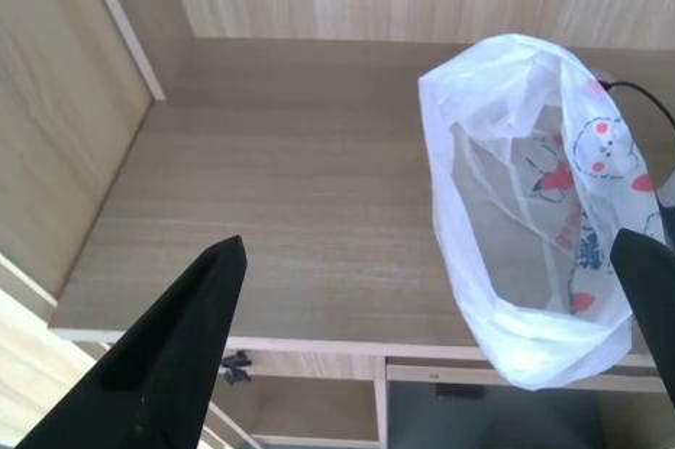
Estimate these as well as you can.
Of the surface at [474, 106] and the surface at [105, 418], the surface at [105, 418] is higher.
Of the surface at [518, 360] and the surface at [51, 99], the surface at [51, 99] is higher.
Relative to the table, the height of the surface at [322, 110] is 0.00 m.
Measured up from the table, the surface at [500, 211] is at 0.00 m.
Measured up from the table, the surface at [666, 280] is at 0.32 m.
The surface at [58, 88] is 0.11 m above the table.
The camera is 0.41 m above the table.
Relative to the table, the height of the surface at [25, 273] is 0.04 m.
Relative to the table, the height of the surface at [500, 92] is 0.07 m.
